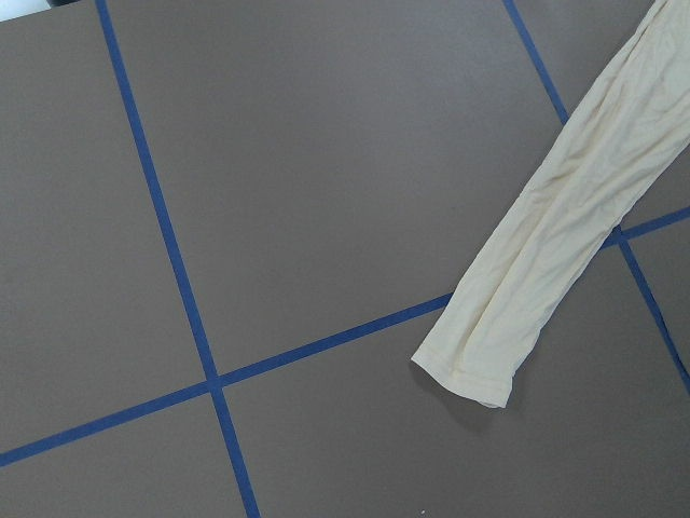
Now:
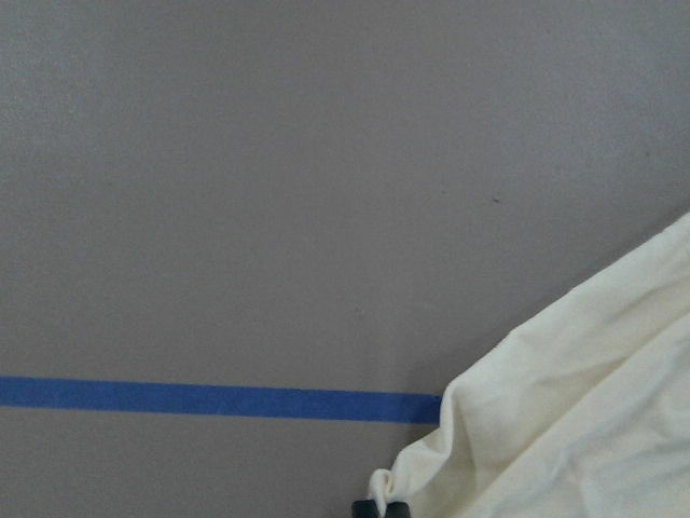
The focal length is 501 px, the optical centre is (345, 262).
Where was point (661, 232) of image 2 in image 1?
[518, 197]
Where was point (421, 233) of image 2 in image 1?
[430, 231]
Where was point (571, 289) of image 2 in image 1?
[493, 231]
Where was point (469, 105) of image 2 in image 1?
[428, 169]
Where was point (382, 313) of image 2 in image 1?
[428, 267]
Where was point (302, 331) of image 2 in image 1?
[402, 285]
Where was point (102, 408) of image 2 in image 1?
[343, 340]
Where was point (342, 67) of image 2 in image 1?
[370, 171]
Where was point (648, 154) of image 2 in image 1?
[504, 164]
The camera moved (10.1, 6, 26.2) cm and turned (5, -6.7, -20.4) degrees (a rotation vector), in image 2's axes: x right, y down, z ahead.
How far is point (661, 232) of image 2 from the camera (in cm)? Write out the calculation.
In image 1: (518, 197)
Lens distortion: small
Without the rotation = (518, 197) rotated by (-5, 6.7, 20.4) degrees = (590, 316)
Disparity in y = 316 − 232 = 84 px
Pixels from centre = 316 − 262 = 54 px
Depth = (focal length × move down − pixels from centre × move ahead) / disparity = (501 × 6 − 54 × 26.2) / 84 = (3006 − 1414.8) / 84 = 1591.2 / 84 = 18.9 cm
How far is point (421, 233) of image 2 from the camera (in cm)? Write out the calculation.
In image 1: (430, 231)
Lens distortion: small
Without the rotation = (430, 231) rotated by (-5, 6.7, 20.4) degrees = (489, 317)
Disparity in y = 317 − 233 = 84 px
Pixels from centre = 317 − 262 = 55 px
Depth = (focal length × move down − pixels from centre × move ahead) / disparity = (501 × 6 − 55 × 26.2) / 84 = (3006 − 1441) / 84 = 1565 / 84 = 18.6 cm
